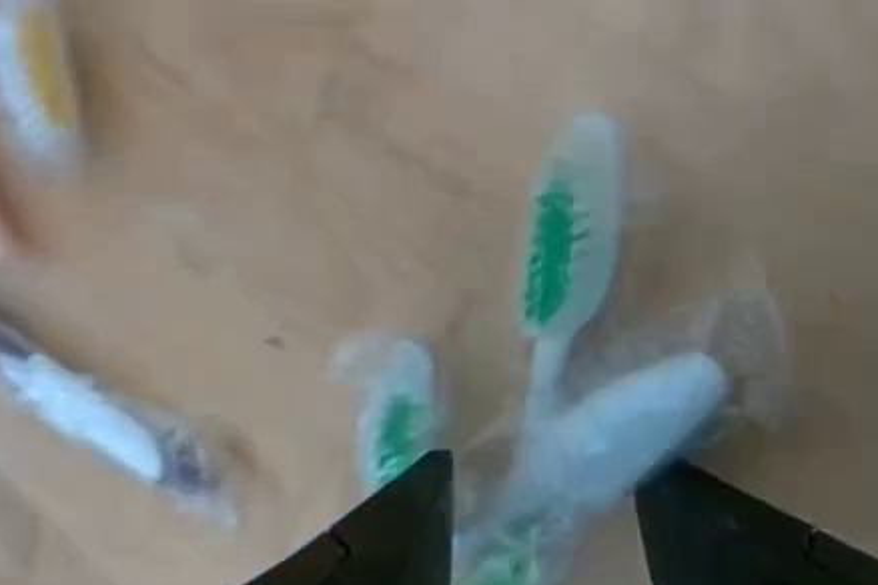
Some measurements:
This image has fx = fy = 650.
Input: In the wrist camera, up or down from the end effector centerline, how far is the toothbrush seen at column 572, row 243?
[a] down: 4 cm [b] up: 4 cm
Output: b
